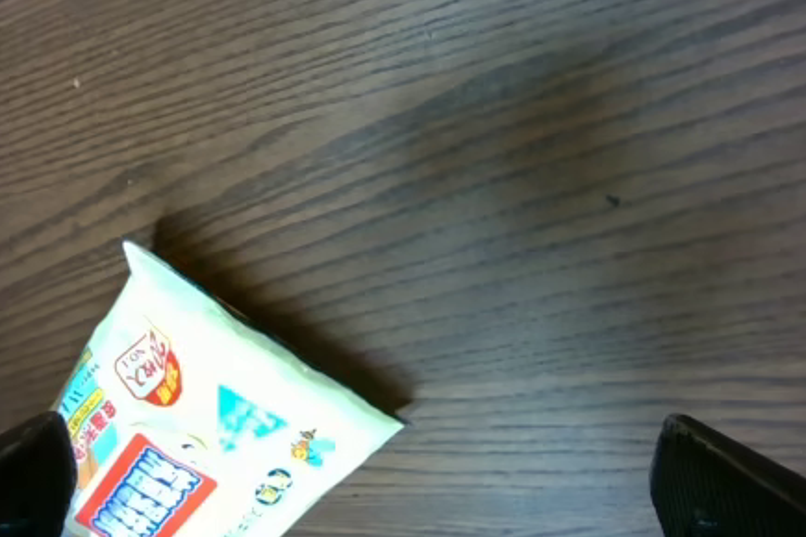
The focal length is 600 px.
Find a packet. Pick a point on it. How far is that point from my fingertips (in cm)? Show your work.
Where the fingertips would meet: pixel (358, 447), depth ≈ 9.5 cm
Packet: pixel (219, 434), depth ≈ 25.4 cm
Forward = object depth - fingertip depth = 25.4 - 9.5 = 15.9 cm
Right of the fingertips ≈ -5.9 cm
Down from the fingertips ≈ 5.3 cm
Total distance = √(forward² + right² + down²) = √(15.9² + (-5.9)² + 5.3²) = 17.8 cm
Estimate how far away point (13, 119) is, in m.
0.273
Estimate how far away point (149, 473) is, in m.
0.271
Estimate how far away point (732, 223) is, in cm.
20.3
